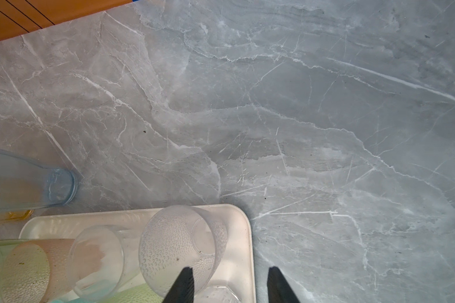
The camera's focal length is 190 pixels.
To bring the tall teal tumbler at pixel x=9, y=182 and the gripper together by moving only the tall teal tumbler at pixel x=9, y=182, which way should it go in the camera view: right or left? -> Right.
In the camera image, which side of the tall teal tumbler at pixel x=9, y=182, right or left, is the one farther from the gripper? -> Left.
